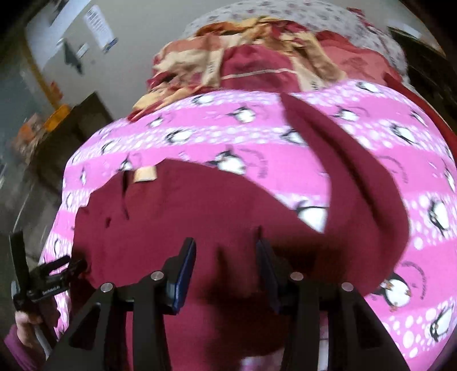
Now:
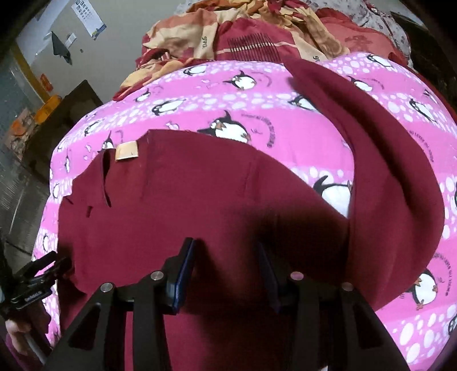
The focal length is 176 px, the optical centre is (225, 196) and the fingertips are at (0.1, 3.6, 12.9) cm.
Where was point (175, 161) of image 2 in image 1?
[187, 186]
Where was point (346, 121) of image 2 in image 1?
[326, 154]
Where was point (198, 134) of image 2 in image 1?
[205, 167]
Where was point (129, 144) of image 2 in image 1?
[148, 168]
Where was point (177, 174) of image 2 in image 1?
[188, 197]
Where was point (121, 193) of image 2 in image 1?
[139, 209]
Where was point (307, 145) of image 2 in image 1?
[291, 176]
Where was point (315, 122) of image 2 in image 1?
[300, 156]
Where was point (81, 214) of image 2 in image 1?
[98, 223]
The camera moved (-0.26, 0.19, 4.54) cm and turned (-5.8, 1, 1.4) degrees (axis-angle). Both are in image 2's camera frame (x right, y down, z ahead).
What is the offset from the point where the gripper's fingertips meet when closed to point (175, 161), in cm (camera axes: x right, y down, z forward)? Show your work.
In image 1: (187, 186)
Lens distortion: small
Corrected for the turn = (187, 186) rotated by (5.8, -1, -1.4) degrees = (183, 169)
Shift in x = 183 - 175 = 8 px, too small to triangulate
Depth ≈ 15.3 cm
Right of the camera ≈ -4.5 cm
Down from the camera ≈ -3.2 cm
From the fingertips = (right, down, depth) - fingertips = (-4.5, -3.2, 15.3) - (0.1, 3.6, 12.9) = (-4.6, -6.8, 2.4) cm
Would the fingertips close on that exact spot? no
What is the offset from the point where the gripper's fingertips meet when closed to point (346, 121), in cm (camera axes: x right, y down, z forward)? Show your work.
In image 1: (326, 154)
Lens distortion: too large to triangulate
Depth ≈ 13.0 cm
Right of the camera ≈ 11.8 cm
Down from the camera ≈ -7.3 cm
From the fingertips = (right, down, depth) - fingertips = (11.8, -7.3, 13.0) - (0.1, 3.6, 12.9) = (11.7, -10.9, 0.1) cm
Would the fingertips close on that exact spot? no
